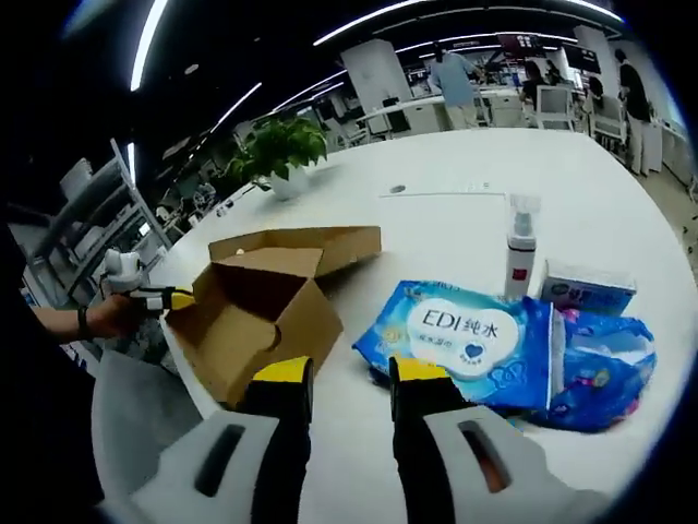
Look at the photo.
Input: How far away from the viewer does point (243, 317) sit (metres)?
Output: About 0.35 meters.
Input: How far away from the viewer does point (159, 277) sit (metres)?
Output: About 0.91 meters.
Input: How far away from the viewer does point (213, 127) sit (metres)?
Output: About 4.39 meters.
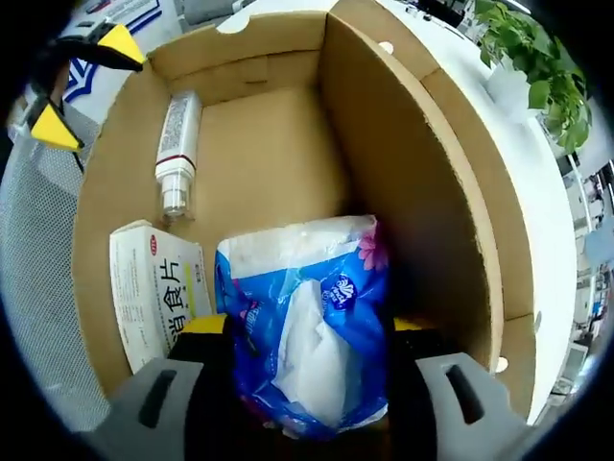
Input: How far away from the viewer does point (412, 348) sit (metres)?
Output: About 0.06 meters.
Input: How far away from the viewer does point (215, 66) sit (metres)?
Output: About 0.12 meters.
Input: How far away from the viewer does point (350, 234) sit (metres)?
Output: About 0.10 meters.
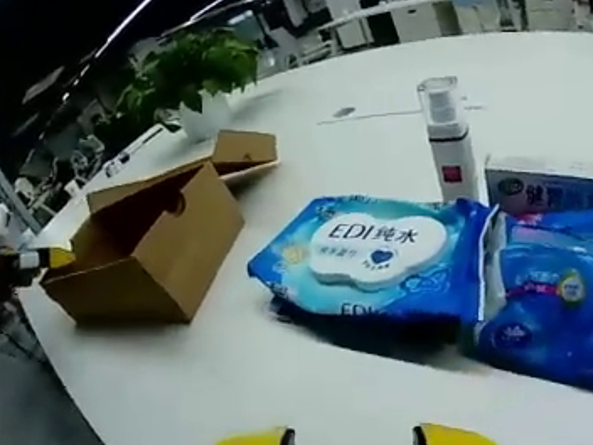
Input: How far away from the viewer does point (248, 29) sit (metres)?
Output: About 5.57 meters.
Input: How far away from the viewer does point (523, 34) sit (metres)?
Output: About 0.72 meters.
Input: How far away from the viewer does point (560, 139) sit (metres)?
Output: About 0.31 meters.
